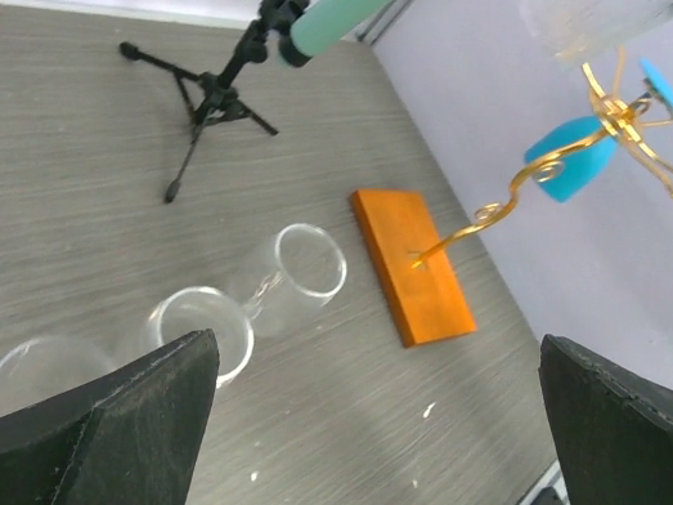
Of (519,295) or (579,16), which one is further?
(519,295)

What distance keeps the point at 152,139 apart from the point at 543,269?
0.584 m

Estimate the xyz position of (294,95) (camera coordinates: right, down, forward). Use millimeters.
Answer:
(-55, -211, 767)

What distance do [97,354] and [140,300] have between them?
25.8 cm

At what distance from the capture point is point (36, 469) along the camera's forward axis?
0.075 meters

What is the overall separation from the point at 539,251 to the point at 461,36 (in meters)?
0.360

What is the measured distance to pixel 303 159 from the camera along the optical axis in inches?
28.19

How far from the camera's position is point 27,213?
48.8cm

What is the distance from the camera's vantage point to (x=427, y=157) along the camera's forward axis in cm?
88.9

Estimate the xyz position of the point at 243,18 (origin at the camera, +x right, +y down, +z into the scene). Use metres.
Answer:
(-0.125, -0.320, 0.786)

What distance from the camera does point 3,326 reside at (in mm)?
437

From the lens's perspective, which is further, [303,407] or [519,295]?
[519,295]

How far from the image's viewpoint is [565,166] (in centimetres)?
62.6

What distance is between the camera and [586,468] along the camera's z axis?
4.21 inches

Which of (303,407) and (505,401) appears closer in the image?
(303,407)

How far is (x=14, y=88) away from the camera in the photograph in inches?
21.17

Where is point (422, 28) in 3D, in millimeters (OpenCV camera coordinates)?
(144, -367, 914)

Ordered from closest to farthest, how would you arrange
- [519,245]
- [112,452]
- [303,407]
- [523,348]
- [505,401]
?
[112,452] < [303,407] < [505,401] < [523,348] < [519,245]

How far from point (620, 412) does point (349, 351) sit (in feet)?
1.732

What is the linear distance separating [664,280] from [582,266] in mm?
116

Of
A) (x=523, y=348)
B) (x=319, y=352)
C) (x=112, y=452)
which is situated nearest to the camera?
(x=112, y=452)

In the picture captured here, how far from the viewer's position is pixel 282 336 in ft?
1.874

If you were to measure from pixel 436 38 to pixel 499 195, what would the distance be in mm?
274
